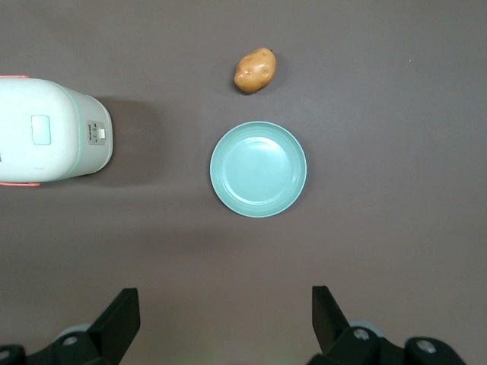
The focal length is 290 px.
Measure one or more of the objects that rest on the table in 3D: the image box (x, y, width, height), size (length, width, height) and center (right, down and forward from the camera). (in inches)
light blue plate: [210, 122, 97, 95], [7.6, 7.6, 0.7], [1.2, -1.1, 24.3] in

